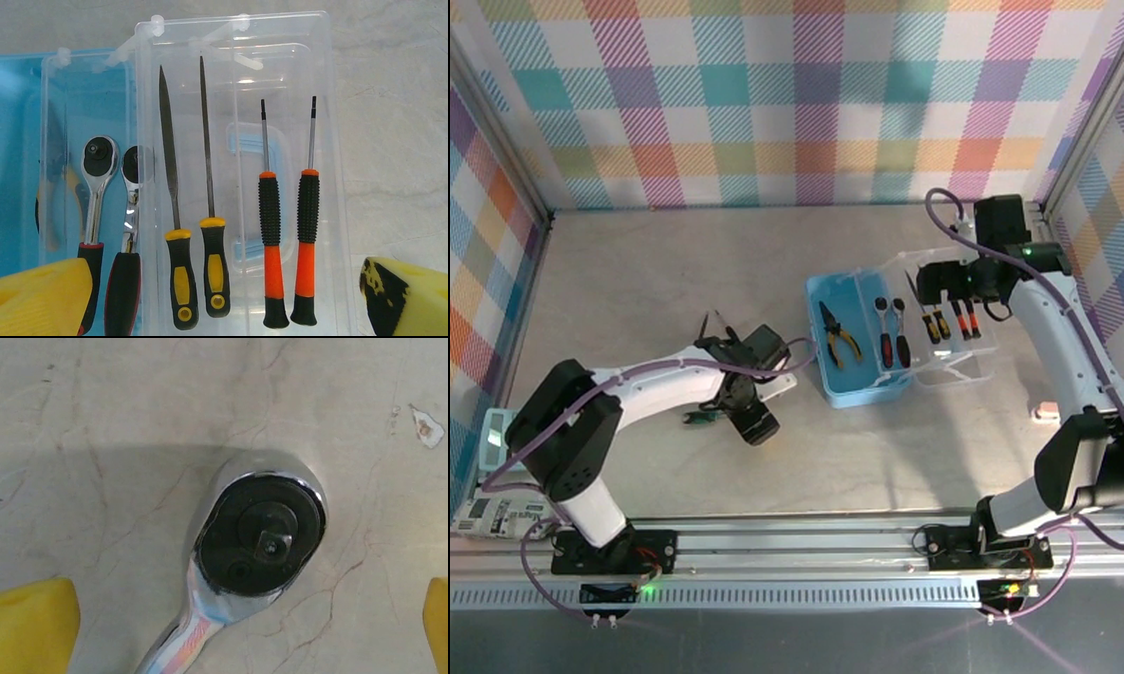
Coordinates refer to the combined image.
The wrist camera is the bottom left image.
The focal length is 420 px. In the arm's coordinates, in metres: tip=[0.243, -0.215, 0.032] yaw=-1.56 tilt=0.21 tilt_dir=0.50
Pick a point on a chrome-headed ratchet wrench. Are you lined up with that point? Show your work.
Chrome-headed ratchet wrench: at (259, 544)
Spot straight below the gripper: (251, 601)
Error right in the picture ≈ 0.001 m
Error up in the picture ≈ 0.016 m
Picture right, in the arm's axes = (cos(yaw), sin(yaw)) = (cos(-1.56), sin(-1.56)) = (0.011, -1.000)
Picture up, in the arm's axes = (-sin(yaw), cos(yaw)) = (1.000, 0.011)
Move = error right × picture right + error up × picture up = 0.001 × (0.011, -1.000) + 0.016 × (1.000, 0.011) = (0.016, -0.001) m
New position = tip + move = (0.243, -0.215) + (0.016, -0.001) = (0.259, -0.216) m
Distance to move = √(0.016² + (-0.001)²) = 0.016 m
Lined up (within 0.02 m)? 0.016 < 0.02, so yes
